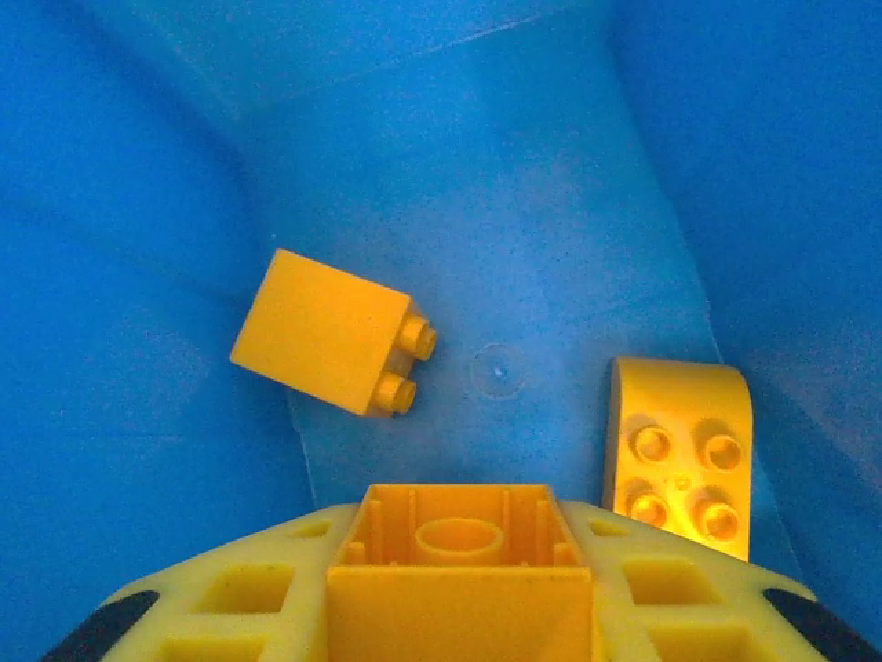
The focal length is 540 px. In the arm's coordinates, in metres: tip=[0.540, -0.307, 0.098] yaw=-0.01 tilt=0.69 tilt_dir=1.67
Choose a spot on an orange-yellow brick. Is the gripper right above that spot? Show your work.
Orange-yellow brick: at (462, 571)
Spot straight below the gripper: (455, 535)
Gap right in the picture ≈ 0.004 m
Gap up in the picture ≈ 0.000 m
Picture right, in the arm's axes = (cos(yaw), sin(yaw)) = (cos(-0.01), sin(-0.01)) = (1.000, -0.010)
Picture up, in the arm's axes = (-sin(yaw), cos(yaw)) = (0.010, 1.000)
Move = gap right × picture right + gap up × picture up = 0.004 × (1.000, -0.010) + 0.000 × (0.010, 1.000) = (0.004, 0.000) m
New position = tip + move = (0.540, -0.307) + (0.004, 0.000) = (0.544, -0.307) m
Length of the move = √(0.004² + 0.000²) = 0.004 m
Lined up (within 0.02 m)? 0.004 < 0.02, so yes
